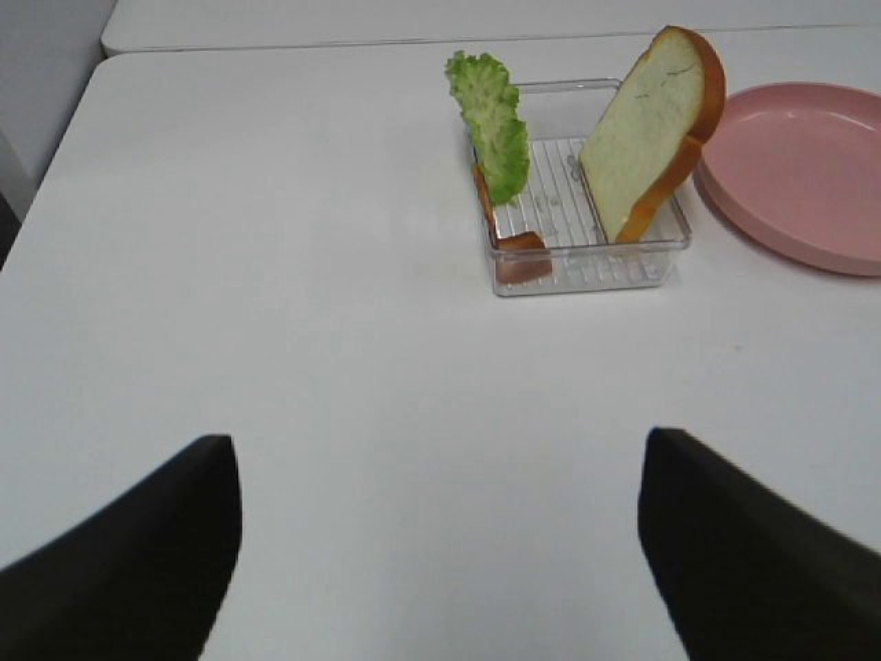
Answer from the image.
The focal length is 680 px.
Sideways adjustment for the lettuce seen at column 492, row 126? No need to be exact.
5 centimetres right
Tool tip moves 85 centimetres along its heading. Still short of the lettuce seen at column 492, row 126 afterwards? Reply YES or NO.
NO
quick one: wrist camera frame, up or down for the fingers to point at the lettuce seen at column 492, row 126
Up
